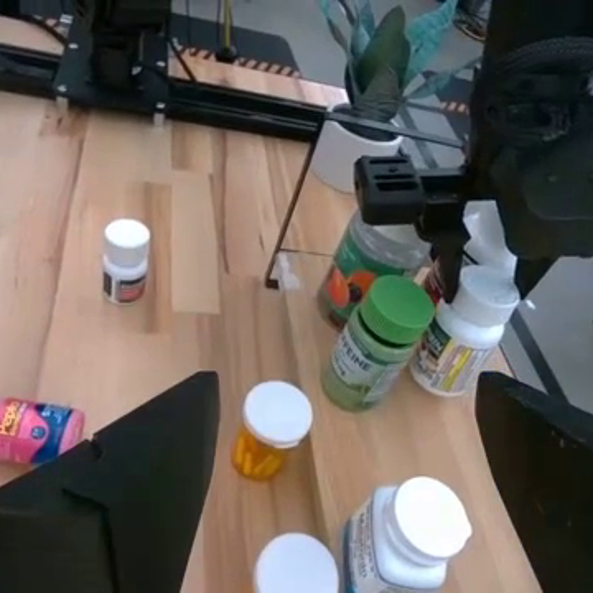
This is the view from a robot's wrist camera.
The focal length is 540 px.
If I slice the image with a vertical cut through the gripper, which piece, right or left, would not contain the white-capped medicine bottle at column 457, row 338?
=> Left.
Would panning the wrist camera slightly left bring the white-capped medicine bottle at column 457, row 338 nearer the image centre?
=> No.
